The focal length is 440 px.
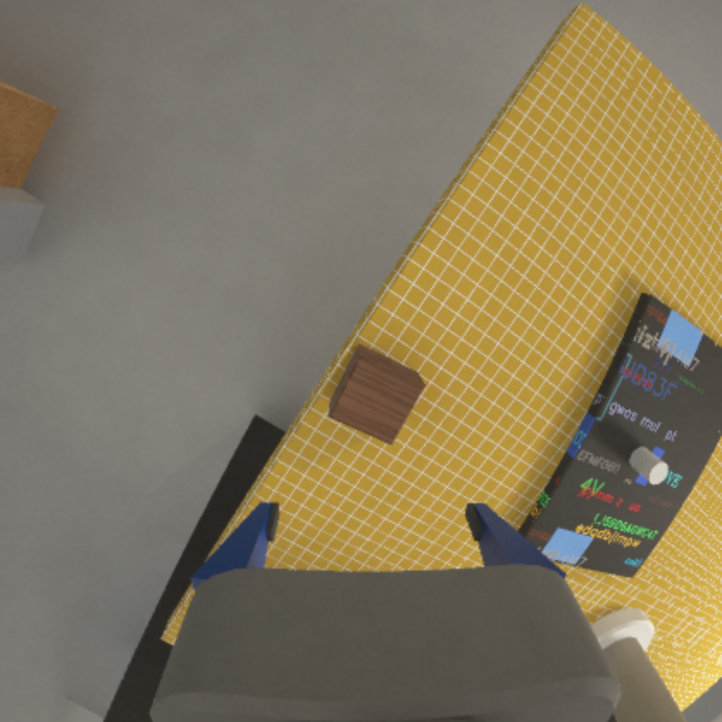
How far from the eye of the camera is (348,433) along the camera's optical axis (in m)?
0.248

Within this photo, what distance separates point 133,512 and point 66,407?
1.351 ft

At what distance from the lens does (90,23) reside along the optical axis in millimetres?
867

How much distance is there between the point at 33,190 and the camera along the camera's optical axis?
99.1 cm

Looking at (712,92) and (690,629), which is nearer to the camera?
(690,629)

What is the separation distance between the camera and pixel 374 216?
106.2 cm

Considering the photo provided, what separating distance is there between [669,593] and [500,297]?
0.341 metres

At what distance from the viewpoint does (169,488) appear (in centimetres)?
123.5

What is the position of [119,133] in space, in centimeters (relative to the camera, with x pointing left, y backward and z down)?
(66.2, -97.2, -63.8)

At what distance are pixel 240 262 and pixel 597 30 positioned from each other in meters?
1.001

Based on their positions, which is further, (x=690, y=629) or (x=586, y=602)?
(x=690, y=629)

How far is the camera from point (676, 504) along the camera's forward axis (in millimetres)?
261

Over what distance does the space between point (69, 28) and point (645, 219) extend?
1569mm

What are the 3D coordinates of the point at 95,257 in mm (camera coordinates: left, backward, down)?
(746, -1056, -298)

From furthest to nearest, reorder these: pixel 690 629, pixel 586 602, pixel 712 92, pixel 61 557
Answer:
pixel 61 557 > pixel 712 92 > pixel 690 629 > pixel 586 602

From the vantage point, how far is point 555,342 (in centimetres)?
23.8

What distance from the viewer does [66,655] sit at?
1.479 meters
